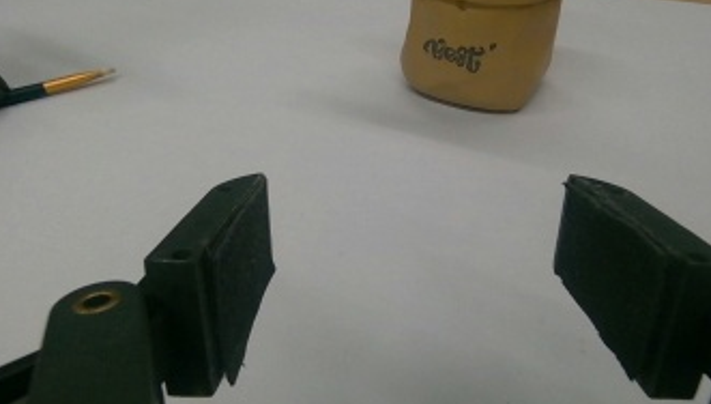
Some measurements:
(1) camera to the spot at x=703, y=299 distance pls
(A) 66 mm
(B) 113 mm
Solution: (A)
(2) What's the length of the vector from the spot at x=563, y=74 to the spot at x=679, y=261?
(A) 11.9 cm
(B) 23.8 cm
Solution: (B)
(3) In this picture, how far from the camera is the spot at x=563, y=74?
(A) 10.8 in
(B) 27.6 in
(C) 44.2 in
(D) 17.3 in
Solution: (A)
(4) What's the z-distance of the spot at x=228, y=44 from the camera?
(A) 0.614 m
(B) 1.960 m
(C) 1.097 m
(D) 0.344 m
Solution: (D)
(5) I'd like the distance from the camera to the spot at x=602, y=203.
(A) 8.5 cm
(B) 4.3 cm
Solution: (A)
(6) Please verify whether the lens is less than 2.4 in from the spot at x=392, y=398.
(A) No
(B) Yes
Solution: (A)
